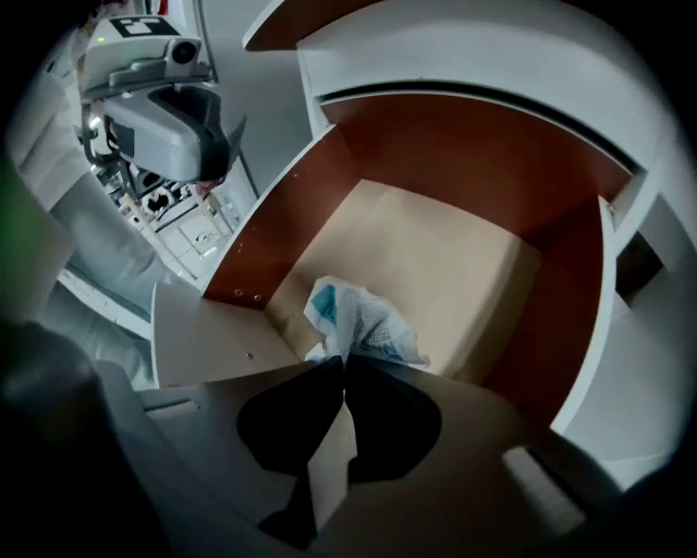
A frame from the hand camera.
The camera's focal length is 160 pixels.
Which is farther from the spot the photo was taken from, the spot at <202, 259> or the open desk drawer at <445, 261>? the spot at <202, 259>
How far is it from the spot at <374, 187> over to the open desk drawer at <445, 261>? 15 cm
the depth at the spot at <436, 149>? 13 cm
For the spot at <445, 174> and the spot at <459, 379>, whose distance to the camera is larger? the spot at <445, 174>
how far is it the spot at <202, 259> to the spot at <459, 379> 133 cm
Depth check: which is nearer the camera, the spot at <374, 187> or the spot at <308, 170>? the spot at <308, 170>
